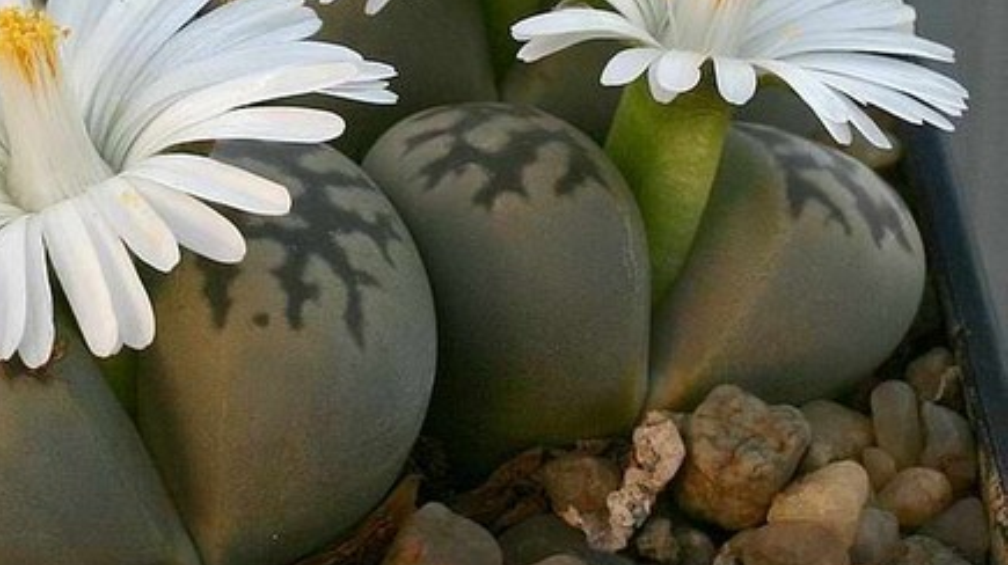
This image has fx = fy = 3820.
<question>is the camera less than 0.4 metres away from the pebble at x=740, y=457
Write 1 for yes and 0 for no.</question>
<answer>1</answer>
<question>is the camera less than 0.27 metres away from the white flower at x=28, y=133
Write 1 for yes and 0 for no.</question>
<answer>1</answer>
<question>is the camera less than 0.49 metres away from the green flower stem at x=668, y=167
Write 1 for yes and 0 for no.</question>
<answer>1</answer>
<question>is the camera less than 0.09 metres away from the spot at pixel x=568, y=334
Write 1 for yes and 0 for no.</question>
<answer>0</answer>
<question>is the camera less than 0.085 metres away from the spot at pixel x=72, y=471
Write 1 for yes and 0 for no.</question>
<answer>0</answer>
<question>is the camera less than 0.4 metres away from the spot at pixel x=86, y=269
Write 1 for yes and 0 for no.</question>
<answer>1</answer>
